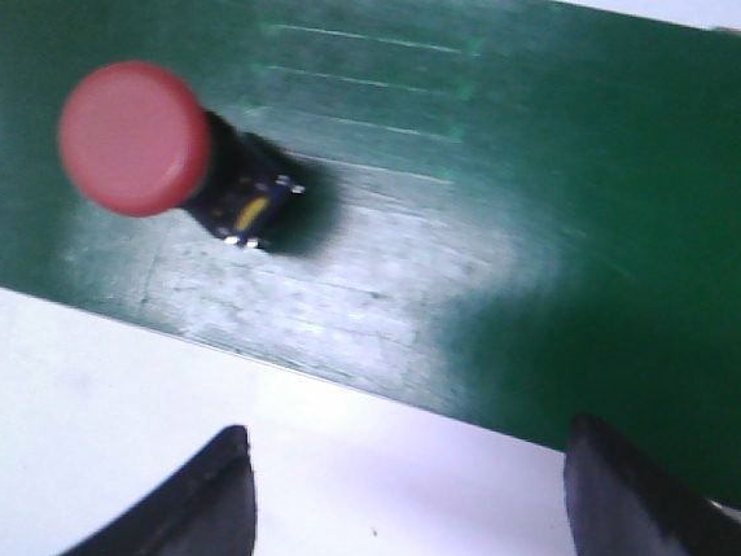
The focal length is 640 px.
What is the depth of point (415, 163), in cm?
22.4
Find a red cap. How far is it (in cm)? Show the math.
Location: (134, 136)
Edges: (110, 65), (158, 211)
Size in the image = √((158 − 110)² + (211 − 65)²) = 154 px
True size ≈ 4.0 cm
Distance = focal length × true size ÷ size in the image = 640 × 4.0 ÷ 154 = 16.6 cm
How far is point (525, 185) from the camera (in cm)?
22.0
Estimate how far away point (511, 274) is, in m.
0.220
